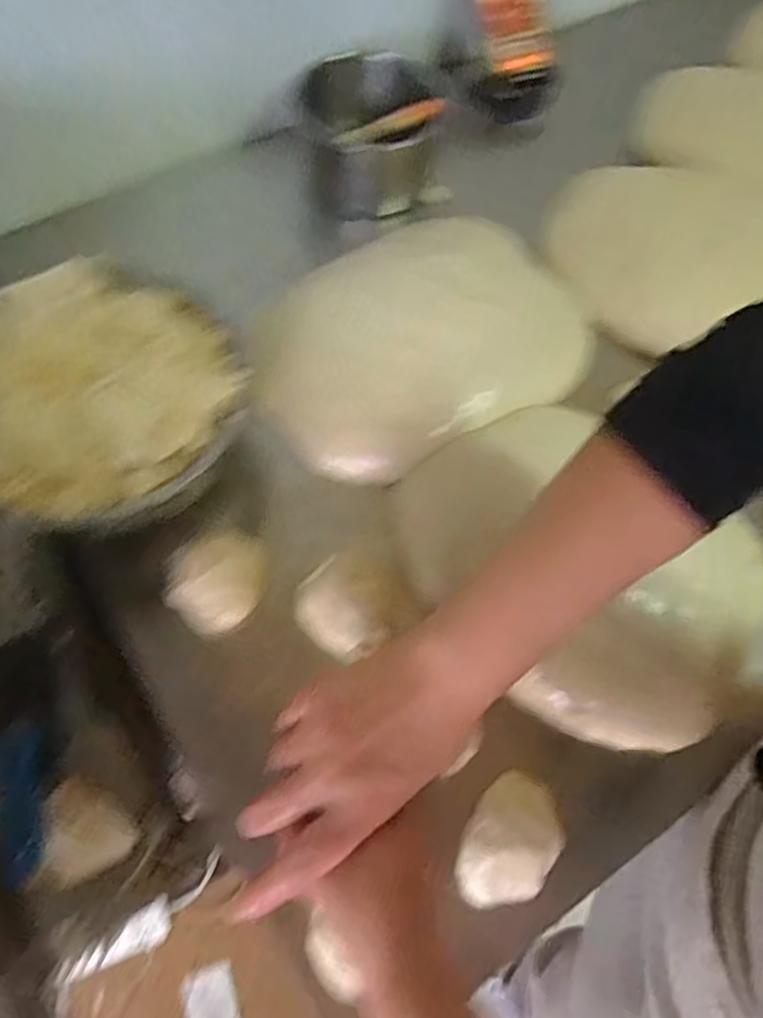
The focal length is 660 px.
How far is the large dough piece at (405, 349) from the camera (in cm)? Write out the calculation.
Endpoints: (268, 417), (555, 278)
Actual size ≈ 29.6 cm
Size in the image = √((555 - 268)² + (417 - 278)²) = 319 px
Depth = focal length × actual size / size in the image = 660 × 29.6 / 319 = 61.2 cm
